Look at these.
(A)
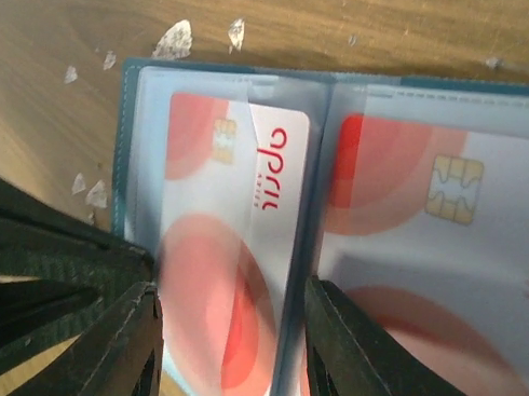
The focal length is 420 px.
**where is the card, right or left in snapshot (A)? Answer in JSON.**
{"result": "right"}

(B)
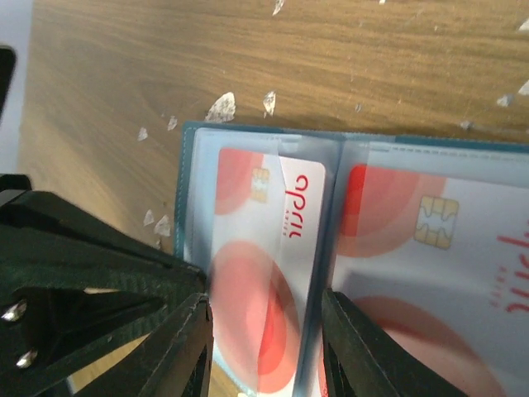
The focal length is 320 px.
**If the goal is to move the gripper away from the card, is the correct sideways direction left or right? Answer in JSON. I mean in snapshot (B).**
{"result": "left"}

